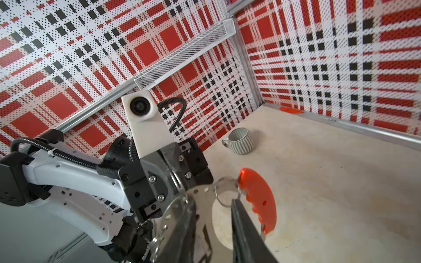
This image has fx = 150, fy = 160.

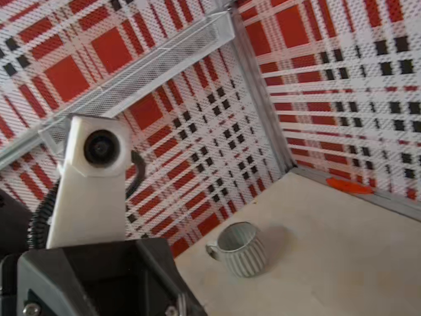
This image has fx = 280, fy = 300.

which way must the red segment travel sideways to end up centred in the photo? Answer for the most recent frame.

right

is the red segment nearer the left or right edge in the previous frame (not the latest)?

left

